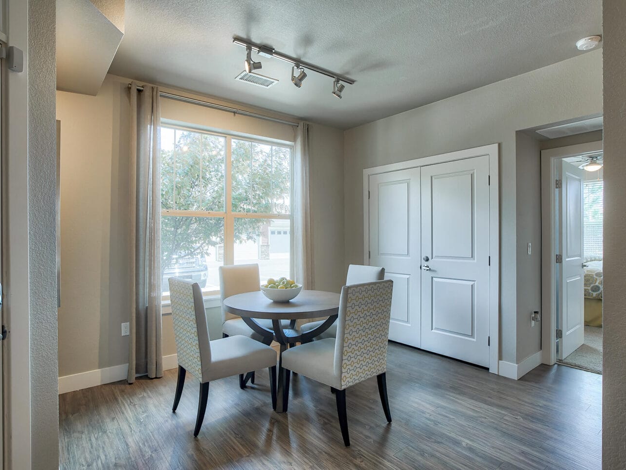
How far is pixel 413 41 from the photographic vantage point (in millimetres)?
2447

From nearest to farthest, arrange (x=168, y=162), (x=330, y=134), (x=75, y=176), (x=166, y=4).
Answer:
(x=166, y=4) < (x=75, y=176) < (x=168, y=162) < (x=330, y=134)

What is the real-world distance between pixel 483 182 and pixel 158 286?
309cm

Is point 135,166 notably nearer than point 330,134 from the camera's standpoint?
Yes

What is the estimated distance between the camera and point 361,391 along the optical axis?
271 centimetres

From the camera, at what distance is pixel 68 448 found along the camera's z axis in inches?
77.2

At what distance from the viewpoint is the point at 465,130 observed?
336 cm

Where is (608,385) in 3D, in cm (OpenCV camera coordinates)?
(86, 43, 101)

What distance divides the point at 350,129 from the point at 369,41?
2.10m

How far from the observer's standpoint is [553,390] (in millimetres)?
2737

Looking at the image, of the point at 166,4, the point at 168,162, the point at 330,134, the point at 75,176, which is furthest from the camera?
the point at 330,134

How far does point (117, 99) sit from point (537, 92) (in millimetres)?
3545

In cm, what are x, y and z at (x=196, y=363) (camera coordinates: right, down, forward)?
(-72, 79, 212)

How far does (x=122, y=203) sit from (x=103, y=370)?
141 cm

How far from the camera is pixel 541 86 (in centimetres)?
288

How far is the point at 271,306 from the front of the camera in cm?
237

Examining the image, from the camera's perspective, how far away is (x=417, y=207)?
3763 mm

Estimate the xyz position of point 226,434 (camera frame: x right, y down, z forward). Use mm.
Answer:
(-532, 1226, 2115)

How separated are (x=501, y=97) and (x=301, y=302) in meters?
2.53

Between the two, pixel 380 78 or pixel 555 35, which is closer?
pixel 555 35

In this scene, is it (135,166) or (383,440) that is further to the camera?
(135,166)

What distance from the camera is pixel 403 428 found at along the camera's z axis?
219 centimetres

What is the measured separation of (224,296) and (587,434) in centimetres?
275
